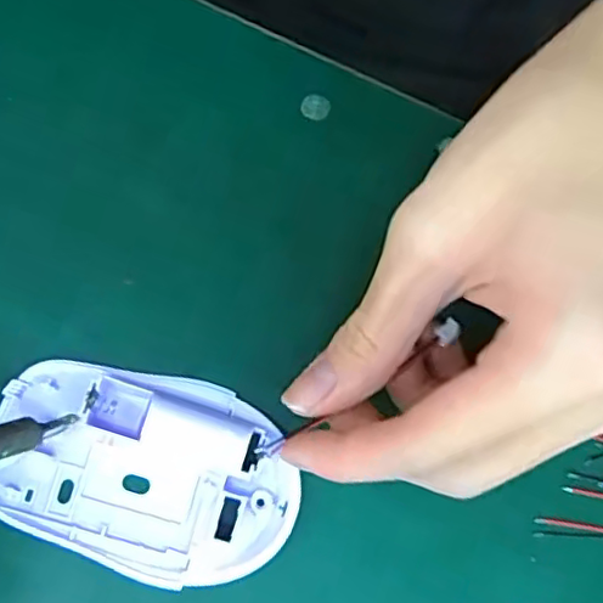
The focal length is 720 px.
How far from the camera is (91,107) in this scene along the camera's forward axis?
0.890 feet

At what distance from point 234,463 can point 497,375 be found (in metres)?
0.089

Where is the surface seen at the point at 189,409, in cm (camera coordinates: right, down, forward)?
(-3.6, 3.5, 22.6)

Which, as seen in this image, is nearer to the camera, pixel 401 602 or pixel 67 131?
pixel 401 602

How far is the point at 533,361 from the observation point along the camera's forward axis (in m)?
0.166

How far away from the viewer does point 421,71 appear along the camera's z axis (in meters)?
0.351

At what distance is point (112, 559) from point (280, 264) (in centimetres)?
11.7

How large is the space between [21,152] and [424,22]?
0.632 ft

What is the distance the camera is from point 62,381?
224 mm

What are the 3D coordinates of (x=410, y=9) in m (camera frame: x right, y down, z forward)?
(0.048, -0.131, 0.348)

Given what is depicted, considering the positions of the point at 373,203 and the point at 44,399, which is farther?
the point at 373,203

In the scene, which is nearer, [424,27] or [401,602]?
[401,602]

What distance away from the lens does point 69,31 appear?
27.8 cm

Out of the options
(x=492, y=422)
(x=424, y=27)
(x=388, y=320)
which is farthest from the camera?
(x=424, y=27)

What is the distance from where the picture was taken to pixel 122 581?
0.212m

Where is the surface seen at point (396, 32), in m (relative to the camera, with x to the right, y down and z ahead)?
(0.042, -0.122, 0.351)

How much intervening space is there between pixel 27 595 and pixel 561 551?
0.541ft

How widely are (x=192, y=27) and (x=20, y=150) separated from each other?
0.267ft

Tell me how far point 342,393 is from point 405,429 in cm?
2.8

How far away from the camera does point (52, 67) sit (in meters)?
0.275

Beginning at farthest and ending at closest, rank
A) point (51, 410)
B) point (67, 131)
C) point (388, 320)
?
point (67, 131) → point (51, 410) → point (388, 320)

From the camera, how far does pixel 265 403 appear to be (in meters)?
0.239

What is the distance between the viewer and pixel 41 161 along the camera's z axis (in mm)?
265
